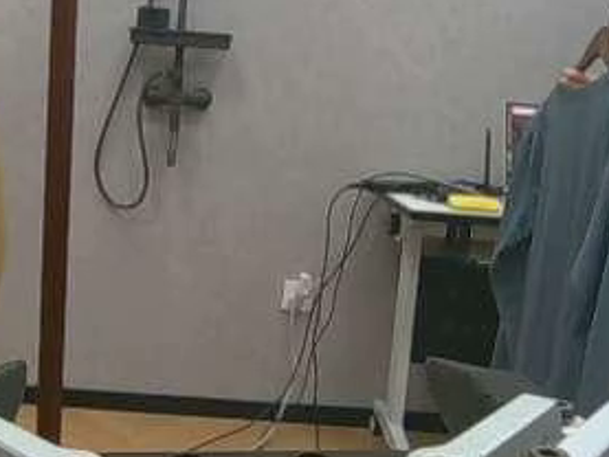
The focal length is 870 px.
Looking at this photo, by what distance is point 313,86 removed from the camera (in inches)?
97.64

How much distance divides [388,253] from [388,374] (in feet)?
1.191

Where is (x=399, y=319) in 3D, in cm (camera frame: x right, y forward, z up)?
(24.4, 240.4, -24.2)

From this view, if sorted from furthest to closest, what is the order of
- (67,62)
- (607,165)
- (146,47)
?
(146,47)
(67,62)
(607,165)

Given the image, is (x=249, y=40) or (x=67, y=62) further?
(x=249, y=40)

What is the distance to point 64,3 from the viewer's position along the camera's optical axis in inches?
58.49

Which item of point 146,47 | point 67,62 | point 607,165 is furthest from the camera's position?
point 146,47

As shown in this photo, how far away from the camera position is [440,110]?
2538 millimetres

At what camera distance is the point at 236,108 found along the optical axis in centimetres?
246.4

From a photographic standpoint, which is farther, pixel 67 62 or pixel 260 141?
pixel 260 141

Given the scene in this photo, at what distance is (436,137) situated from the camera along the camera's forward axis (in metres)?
2.549

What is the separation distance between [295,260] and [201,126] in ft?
1.565

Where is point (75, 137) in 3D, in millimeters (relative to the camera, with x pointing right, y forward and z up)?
(-654, 2417, 260)

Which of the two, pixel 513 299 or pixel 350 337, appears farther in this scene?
pixel 350 337

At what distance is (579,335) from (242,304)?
1276 millimetres

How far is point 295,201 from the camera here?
2.532 meters

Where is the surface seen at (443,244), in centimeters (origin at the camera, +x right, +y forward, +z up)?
(35.4, 235.7, -4.0)

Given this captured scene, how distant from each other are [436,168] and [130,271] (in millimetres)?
931

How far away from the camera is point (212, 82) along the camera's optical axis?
244.2 centimetres

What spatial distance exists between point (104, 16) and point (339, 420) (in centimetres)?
137.2

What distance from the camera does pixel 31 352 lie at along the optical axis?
97.70 inches

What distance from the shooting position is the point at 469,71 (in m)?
2.527

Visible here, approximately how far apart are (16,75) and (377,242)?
1.141 m
